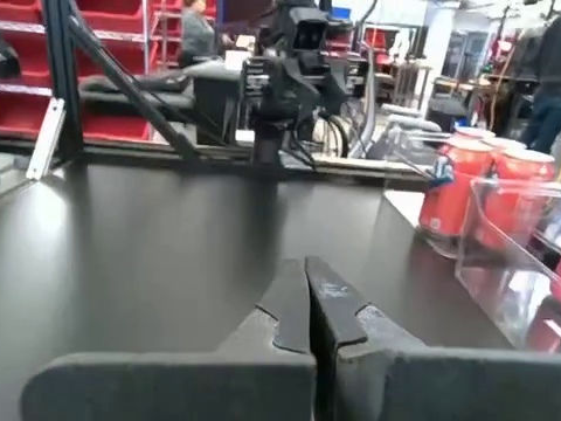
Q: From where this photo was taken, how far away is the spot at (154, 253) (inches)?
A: 15.6 inches
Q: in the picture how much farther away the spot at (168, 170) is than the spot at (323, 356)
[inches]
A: 22.5 inches
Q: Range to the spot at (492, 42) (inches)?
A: 146.1 inches
